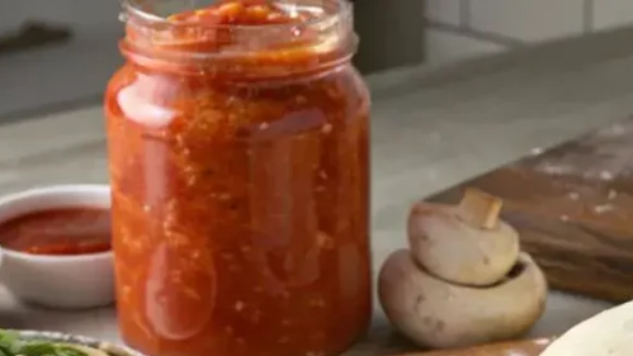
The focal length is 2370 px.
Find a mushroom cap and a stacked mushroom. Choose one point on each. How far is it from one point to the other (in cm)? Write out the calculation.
Mushroom cap: at (459, 304), depth ~ 94.7 cm
Stacked mushroom: at (461, 276), depth ~ 94.7 cm
Offset across the image ~ 1.1 cm
Depth offset = 94.7 - 94.7 = 0.0 cm
Total distance = sqrt(offset across the image**2 + depth offset**2) = sqrt(1.1**2 + 0.0**2) = 1.1 cm
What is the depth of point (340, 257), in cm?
93.2
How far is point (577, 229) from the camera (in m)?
1.05
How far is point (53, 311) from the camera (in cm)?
101.0
